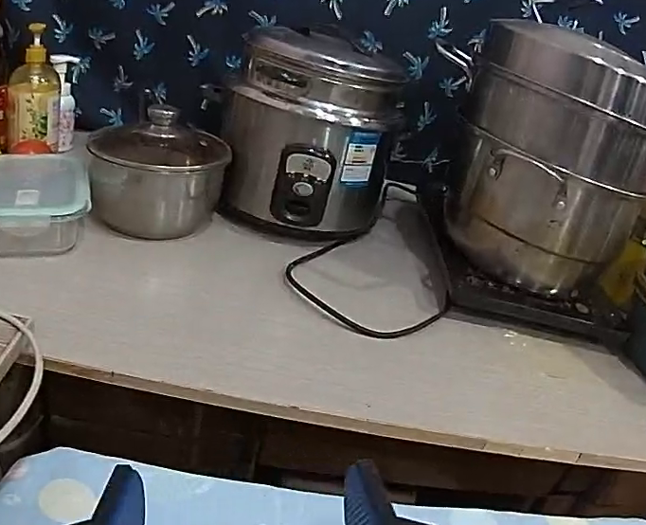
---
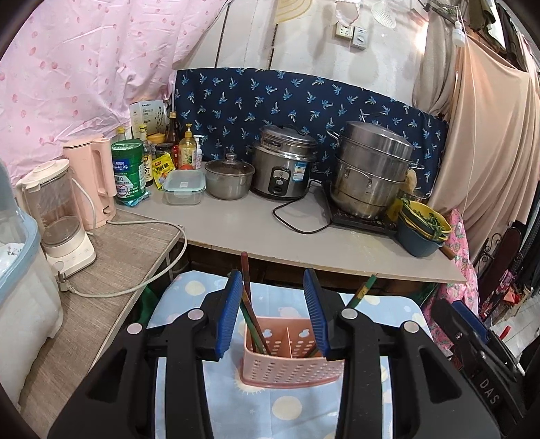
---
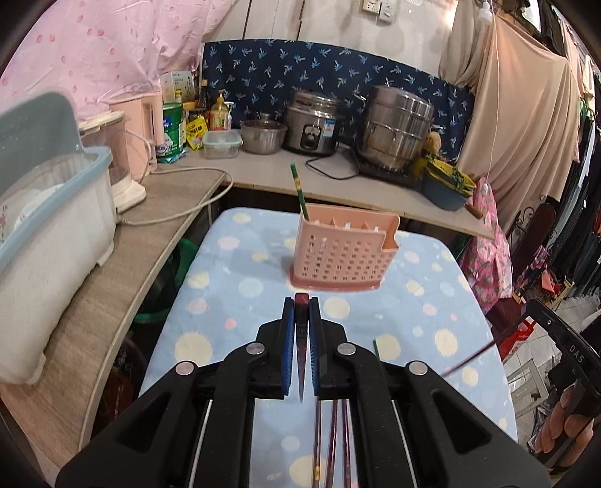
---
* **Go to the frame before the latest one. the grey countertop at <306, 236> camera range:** 64.6 cm
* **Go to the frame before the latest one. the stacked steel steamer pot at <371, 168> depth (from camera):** 61.8 cm
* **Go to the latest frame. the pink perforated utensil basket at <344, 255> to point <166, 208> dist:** 38.9 cm
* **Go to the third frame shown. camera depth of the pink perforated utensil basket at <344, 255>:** 38.6 cm
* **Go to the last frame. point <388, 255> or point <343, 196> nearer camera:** point <388, 255>
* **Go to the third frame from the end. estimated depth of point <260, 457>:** 66.4 cm
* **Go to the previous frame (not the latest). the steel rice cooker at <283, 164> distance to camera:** 73.2 cm
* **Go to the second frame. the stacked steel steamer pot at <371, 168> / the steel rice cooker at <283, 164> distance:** 30.5 cm
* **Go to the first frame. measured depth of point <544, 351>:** 70.4 cm
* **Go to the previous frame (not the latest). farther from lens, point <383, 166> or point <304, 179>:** point <304, 179>
